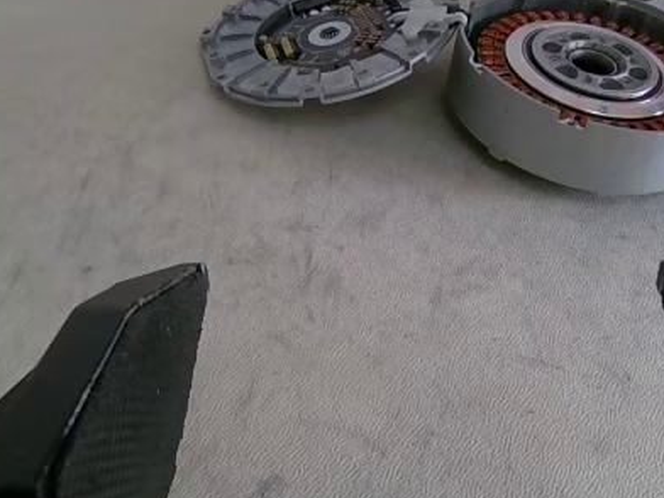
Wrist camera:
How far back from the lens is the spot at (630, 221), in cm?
19.7

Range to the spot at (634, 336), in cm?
16.6

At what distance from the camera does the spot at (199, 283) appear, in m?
0.102

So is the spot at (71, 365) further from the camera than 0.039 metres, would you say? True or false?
True

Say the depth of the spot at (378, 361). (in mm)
156

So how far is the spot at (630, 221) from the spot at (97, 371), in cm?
17.3

